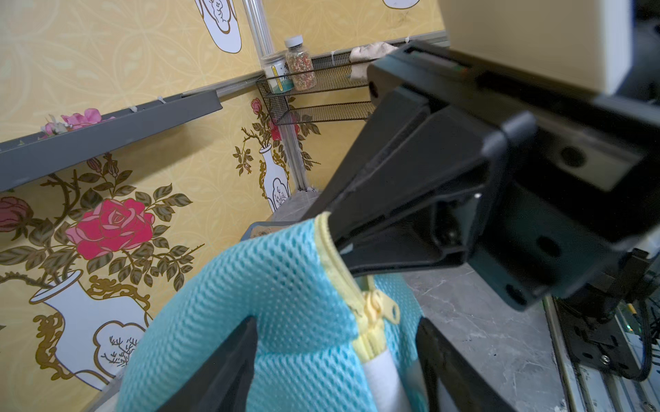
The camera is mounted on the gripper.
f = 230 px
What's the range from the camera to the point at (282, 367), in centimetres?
I'd estimate 8.5 centimetres.
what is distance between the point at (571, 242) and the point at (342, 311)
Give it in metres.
About 0.071 metres, straight-line.
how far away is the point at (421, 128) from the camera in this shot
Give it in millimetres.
Roughly 72 millimetres.
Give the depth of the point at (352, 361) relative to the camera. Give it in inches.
Looks like 3.1 inches.
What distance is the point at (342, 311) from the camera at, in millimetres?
79 millimetres.
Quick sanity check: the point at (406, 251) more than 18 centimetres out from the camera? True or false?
False.
